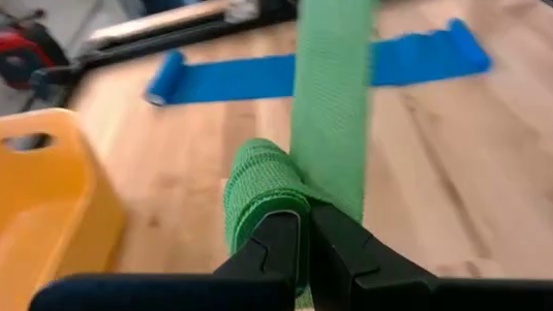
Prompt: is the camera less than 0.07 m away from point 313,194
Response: no

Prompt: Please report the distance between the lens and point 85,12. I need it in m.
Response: 3.113 m

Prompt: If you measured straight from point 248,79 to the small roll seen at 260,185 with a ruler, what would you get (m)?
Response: 0.406 m

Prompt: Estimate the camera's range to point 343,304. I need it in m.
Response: 0.064 m

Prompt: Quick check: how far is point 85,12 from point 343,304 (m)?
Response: 3.832 m

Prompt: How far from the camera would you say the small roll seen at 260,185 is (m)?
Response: 0.099 m

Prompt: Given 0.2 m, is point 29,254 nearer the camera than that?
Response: no

